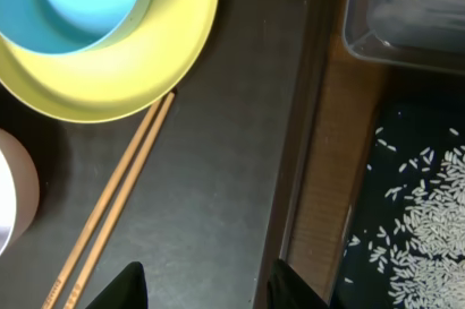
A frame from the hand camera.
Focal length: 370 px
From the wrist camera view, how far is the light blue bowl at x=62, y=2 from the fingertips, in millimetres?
255 millimetres

